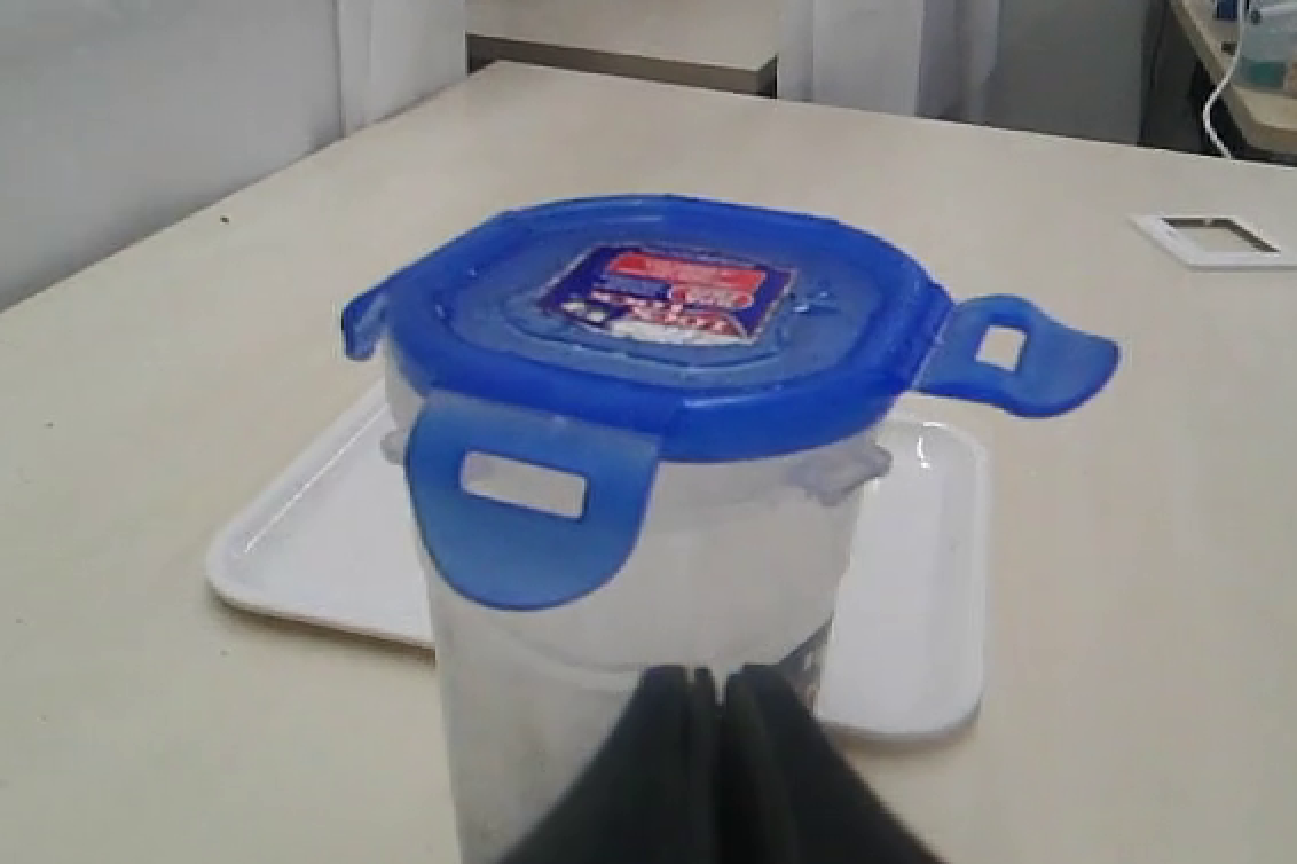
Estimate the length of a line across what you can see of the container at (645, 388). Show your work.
Real size ≈ 9.4 cm
Edge pixels: (574, 201), (819, 663)
Size in the image = √((819 - 574)² + (663 - 201)²) = 523 px
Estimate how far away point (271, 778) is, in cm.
31.0
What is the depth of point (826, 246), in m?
0.198
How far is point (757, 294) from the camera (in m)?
0.179
